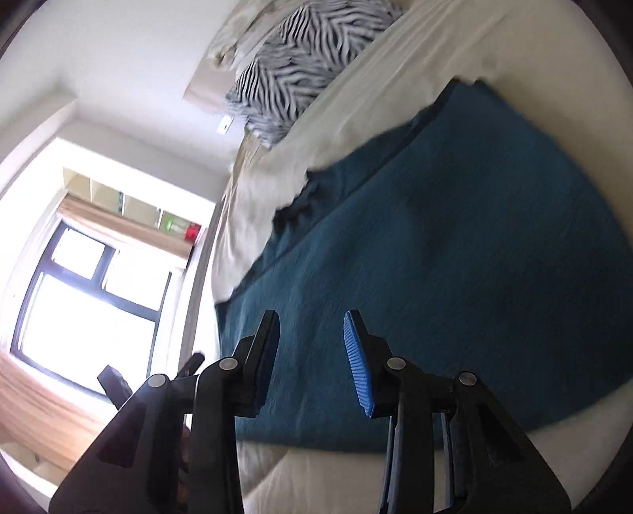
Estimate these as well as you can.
Give me the direct distance from the surface at (x=381, y=100) to the surface at (x=499, y=163). Tell me briefly.
Answer:
approx 22.1 cm
How far from the camera would you say the garment located at (x=455, y=237) is? Tell me briefly.
Answer:
That's 13.5 cm.
closest to cam between the surface at (x=388, y=135) and the surface at (x=180, y=348)? Tell me briefly.
Answer:
It looks like the surface at (x=388, y=135) is nearer.
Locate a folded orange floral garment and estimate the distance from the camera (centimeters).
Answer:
This photo doesn't show any folded orange floral garment.
